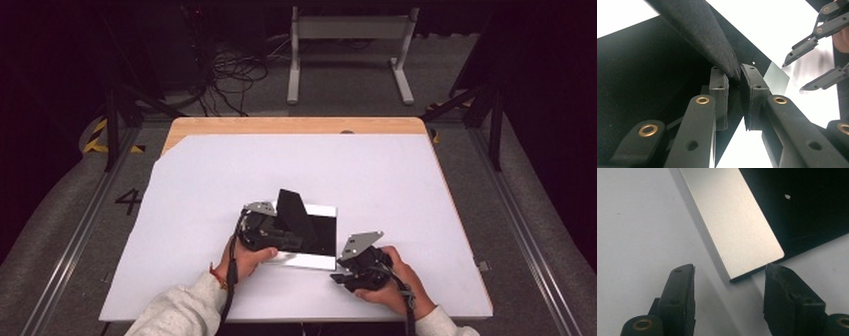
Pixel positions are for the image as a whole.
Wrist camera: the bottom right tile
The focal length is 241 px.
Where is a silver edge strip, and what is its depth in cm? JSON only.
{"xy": [726, 217], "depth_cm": 12.7}
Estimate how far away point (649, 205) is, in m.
0.130
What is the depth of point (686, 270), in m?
0.088
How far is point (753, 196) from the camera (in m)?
0.131
